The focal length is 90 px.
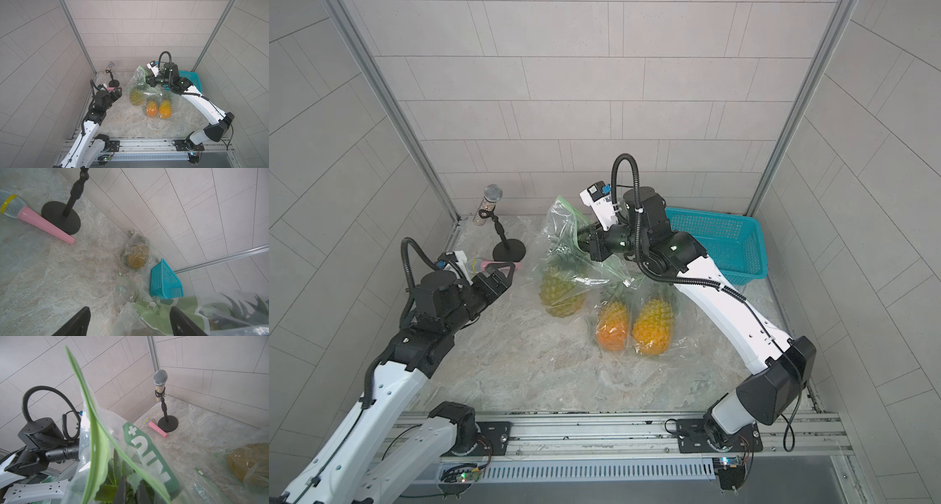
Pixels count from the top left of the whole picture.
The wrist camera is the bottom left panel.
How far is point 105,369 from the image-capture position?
0.56m

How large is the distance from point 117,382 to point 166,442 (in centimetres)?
46.0

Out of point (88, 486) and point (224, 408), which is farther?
point (224, 408)

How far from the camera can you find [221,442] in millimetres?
402

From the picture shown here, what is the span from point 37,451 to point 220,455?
0.62 meters

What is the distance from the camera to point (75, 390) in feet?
1.79

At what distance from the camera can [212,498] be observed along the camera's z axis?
0.32 meters

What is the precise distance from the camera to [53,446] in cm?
24.6

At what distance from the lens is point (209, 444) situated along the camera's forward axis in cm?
41.8

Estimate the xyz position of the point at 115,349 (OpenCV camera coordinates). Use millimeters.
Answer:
(-83, -398, 533)

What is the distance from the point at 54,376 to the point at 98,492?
60.2 cm

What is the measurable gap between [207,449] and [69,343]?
0.78m

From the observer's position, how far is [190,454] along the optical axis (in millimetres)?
429

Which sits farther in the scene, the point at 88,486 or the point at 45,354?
the point at 45,354

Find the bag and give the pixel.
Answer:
[152, 456]

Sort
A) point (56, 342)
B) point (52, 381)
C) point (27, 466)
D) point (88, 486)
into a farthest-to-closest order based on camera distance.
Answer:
point (52, 381), point (56, 342), point (27, 466), point (88, 486)

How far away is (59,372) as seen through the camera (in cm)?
47.8

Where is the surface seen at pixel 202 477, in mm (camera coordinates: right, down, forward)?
(277, 189, 363)
